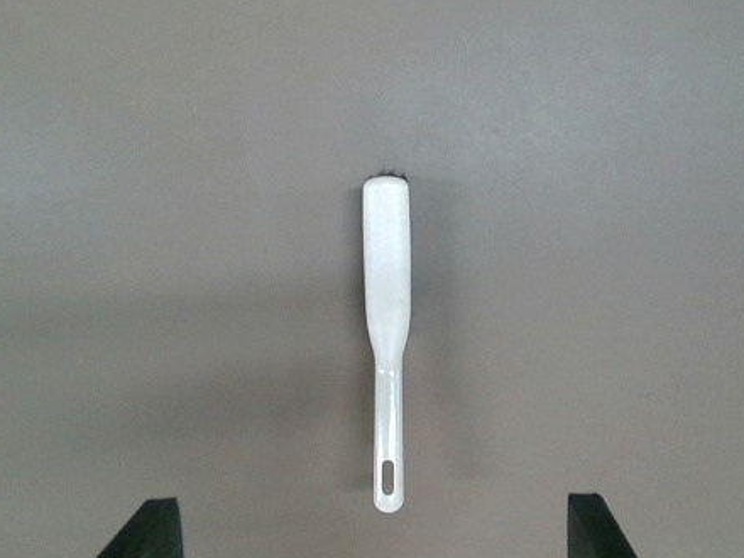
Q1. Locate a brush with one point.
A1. 386,335

